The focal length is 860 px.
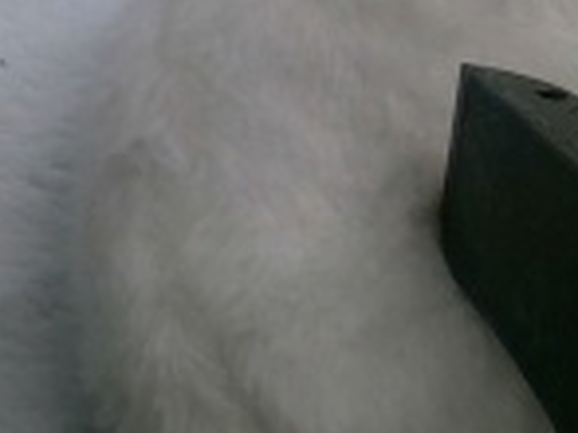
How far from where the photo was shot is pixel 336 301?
99 millimetres

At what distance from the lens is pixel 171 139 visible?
10.7 cm

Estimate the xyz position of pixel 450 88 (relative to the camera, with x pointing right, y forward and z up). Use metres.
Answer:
(0.022, 0.125, 0.018)

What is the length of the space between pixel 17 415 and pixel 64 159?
0.036 m

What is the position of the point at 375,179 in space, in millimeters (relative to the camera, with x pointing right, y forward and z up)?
(10, 112, 5)

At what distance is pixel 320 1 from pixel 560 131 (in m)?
0.051

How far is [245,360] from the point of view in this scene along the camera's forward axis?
10.0cm

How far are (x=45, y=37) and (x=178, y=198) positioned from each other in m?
0.045

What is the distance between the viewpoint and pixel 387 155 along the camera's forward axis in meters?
0.114

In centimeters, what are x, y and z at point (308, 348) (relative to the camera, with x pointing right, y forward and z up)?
(0.2, 9.5, -1.4)

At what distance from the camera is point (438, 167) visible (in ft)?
0.378

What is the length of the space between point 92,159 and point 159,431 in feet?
0.128

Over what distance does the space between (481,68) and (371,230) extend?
2.3 cm

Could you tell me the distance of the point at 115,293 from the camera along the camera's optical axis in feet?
0.371

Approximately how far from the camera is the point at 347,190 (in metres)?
0.109

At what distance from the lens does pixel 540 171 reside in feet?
0.290

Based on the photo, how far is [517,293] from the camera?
0.092 m

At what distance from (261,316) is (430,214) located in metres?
0.027
